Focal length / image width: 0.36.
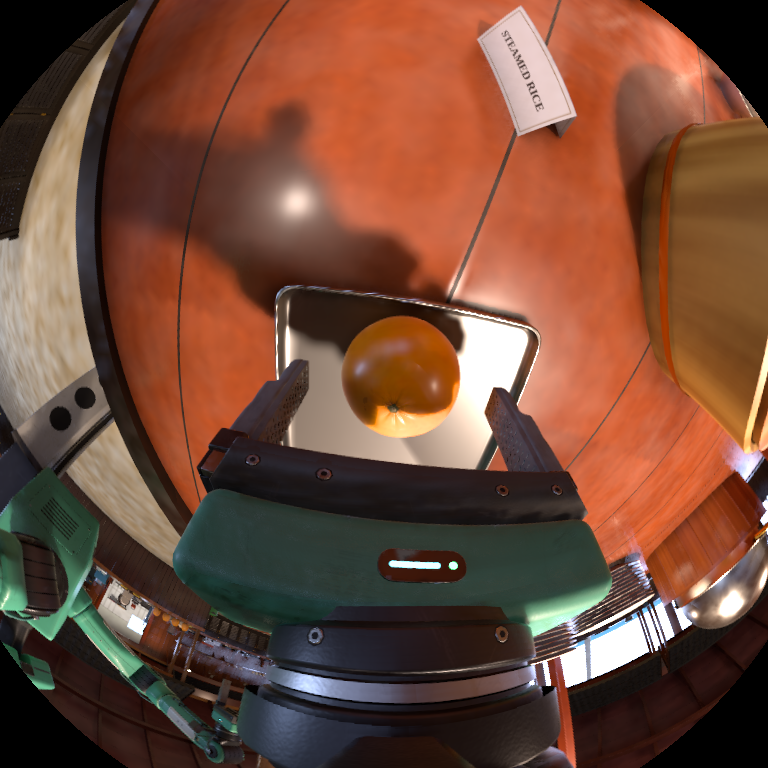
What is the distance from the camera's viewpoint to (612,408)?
0.23 metres

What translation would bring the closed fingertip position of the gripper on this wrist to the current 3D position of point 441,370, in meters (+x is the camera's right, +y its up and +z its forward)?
(0.020, 0.009, -0.021)

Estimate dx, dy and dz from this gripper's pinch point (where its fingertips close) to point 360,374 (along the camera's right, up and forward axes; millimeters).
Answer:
(-23, 7, -17)

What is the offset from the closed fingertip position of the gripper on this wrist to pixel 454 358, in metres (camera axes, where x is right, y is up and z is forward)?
(0.030, 0.017, -0.011)

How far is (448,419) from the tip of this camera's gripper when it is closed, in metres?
0.09

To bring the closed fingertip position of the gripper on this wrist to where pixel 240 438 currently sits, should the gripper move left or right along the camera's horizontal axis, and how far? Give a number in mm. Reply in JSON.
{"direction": "left", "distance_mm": 54}

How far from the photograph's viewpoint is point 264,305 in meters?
0.20

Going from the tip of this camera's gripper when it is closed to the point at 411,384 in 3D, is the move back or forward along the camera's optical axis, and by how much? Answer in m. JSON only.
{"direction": "back", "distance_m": 0.025}

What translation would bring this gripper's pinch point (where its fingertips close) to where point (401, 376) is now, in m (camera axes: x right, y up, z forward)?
(-0.001, 0.006, -0.026)

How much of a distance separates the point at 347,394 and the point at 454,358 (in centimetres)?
6.5

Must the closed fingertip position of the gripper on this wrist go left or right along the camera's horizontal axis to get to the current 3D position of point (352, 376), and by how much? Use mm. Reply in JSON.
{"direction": "left", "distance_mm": 27}

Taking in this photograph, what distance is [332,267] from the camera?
0.599 feet

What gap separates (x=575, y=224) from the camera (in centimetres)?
15.3

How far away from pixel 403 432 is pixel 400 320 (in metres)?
0.06

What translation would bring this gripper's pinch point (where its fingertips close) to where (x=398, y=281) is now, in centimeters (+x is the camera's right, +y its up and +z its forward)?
(0.0, 7.4, 2.2)

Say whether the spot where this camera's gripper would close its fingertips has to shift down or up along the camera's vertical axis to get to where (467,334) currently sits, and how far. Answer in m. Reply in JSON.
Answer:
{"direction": "up", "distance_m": 0.039}

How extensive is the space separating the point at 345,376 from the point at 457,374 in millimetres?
64

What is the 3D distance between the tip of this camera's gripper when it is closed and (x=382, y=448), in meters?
0.11

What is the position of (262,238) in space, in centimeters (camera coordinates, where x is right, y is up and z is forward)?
(-8.9, 10.7, 17.2)

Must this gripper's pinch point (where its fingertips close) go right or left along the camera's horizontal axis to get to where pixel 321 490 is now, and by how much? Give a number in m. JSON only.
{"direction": "left", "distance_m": 0.026}
